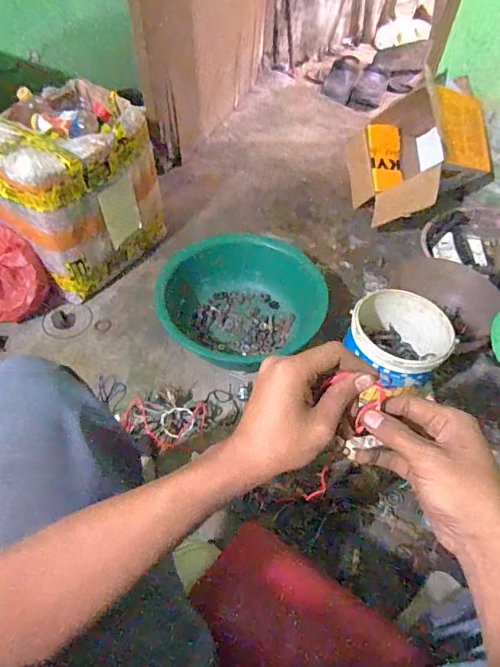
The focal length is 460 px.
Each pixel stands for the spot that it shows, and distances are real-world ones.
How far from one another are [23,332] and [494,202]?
1267 millimetres

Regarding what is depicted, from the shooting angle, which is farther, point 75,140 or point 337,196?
point 337,196

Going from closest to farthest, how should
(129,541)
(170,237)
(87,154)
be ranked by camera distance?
(129,541)
(87,154)
(170,237)

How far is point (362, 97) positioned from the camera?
69.36 inches

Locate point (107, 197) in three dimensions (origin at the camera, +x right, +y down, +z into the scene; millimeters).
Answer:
(-301, -285, 971)

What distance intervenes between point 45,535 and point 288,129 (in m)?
1.536

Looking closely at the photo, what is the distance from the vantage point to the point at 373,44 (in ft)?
6.805

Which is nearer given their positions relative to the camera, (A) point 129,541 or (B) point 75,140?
(A) point 129,541

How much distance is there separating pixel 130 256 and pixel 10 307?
29.6cm

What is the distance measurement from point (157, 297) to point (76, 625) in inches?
30.67

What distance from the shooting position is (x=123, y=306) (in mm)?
1075

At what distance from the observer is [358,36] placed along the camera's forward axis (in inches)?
80.87

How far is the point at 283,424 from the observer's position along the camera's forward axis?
341 millimetres

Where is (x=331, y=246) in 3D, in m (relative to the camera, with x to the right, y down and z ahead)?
(0.212, -0.225, 1.214)

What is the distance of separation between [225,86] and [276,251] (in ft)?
2.452

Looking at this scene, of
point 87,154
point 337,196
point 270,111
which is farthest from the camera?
point 270,111

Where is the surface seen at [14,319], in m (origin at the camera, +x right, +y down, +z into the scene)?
(-0.522, -0.031, 0.999)

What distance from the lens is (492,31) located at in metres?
1.146

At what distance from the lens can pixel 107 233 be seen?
101.8cm

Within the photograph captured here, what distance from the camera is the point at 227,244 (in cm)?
107.8

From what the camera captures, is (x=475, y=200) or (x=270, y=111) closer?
(x=475, y=200)

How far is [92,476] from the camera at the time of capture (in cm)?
38.4

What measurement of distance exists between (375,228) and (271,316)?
396mm
